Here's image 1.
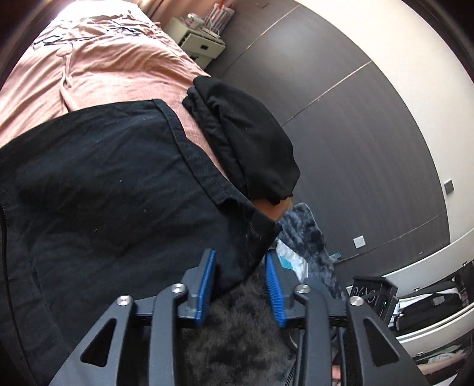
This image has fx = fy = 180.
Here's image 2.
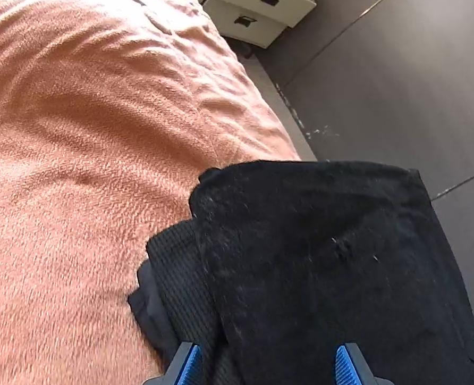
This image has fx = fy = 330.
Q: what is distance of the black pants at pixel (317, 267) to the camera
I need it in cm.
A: 14.4
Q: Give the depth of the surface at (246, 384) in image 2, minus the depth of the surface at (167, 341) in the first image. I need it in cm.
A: 6.3
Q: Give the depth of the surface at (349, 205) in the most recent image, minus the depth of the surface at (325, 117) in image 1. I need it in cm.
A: -81.6
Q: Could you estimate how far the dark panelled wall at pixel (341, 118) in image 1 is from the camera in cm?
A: 93.0
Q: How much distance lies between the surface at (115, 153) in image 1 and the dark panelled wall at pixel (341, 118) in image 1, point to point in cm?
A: 120.0
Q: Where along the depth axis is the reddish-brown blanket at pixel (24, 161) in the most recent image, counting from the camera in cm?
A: 18.9
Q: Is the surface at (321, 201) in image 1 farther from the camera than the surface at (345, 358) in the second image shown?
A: yes
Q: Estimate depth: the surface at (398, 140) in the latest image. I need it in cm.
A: 94.5
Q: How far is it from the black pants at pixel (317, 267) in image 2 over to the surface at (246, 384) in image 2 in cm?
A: 6.2
